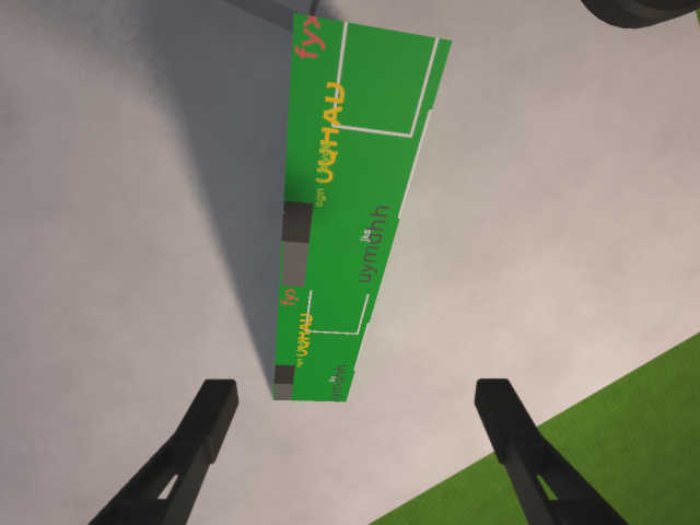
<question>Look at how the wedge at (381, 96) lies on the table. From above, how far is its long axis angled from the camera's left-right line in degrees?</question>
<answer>83</answer>
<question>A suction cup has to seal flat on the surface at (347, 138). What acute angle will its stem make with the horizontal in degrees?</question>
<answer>66</answer>
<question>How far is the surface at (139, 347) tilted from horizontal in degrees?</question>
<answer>0</answer>
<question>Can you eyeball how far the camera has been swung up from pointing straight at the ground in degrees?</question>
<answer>19</answer>
